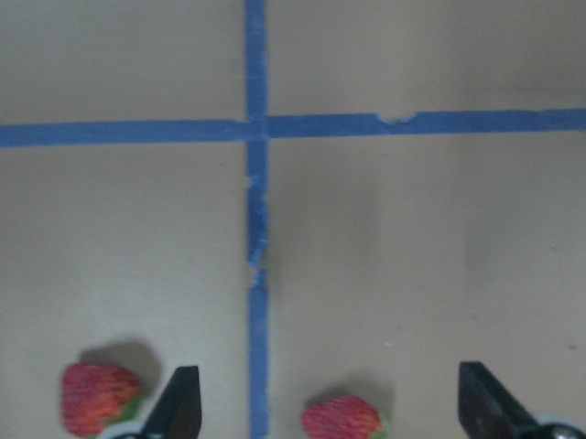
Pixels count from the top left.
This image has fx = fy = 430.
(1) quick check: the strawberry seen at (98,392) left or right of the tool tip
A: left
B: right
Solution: A
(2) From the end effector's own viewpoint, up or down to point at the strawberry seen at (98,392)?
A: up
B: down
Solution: B
